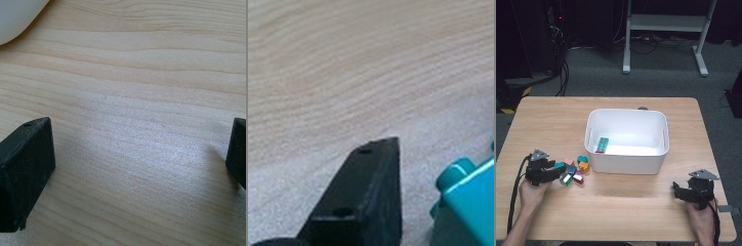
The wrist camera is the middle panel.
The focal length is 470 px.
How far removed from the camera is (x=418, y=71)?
0.143 m

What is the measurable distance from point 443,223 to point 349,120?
0.058 metres

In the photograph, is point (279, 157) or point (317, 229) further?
point (279, 157)

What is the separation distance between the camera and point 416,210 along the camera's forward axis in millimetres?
119

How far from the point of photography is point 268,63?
0.146 m

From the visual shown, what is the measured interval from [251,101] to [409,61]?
4.7cm

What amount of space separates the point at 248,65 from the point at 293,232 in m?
0.054

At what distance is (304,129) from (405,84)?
0.105 ft

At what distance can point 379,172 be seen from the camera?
8.3 cm

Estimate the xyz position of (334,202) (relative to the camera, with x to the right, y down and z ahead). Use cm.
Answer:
(-0.5, 1.3, 7.5)

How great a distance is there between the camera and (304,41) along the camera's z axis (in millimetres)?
150

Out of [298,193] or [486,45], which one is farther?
[486,45]

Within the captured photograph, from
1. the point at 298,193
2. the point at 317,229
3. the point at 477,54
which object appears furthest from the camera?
the point at 477,54

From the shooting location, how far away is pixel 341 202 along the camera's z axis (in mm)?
75

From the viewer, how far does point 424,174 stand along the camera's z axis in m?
0.124

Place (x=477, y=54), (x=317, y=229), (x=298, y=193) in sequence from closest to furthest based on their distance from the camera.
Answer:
1. (x=317, y=229)
2. (x=298, y=193)
3. (x=477, y=54)

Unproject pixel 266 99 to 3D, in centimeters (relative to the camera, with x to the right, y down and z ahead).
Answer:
(-2.9, -0.6, 13.8)

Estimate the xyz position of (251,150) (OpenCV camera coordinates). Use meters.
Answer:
(-0.031, 0.008, 0.130)

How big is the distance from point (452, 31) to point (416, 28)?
12 mm

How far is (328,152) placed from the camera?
129mm

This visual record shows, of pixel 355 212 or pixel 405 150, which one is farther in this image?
pixel 405 150

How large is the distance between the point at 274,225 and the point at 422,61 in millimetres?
65

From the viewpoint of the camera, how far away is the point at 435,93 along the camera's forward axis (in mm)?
139
